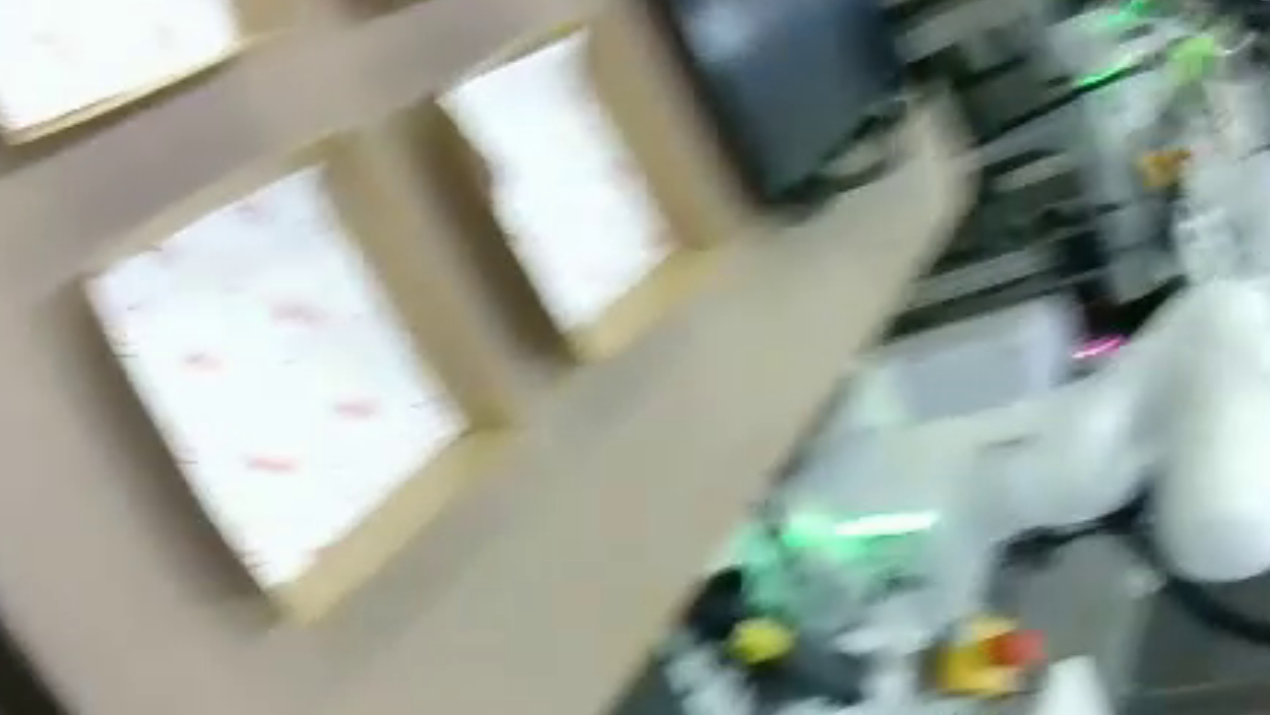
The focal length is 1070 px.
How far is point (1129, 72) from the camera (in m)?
2.162
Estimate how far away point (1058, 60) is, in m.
2.141
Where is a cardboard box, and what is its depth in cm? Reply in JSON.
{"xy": [494, 193], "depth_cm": 46.1}
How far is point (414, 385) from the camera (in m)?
0.433
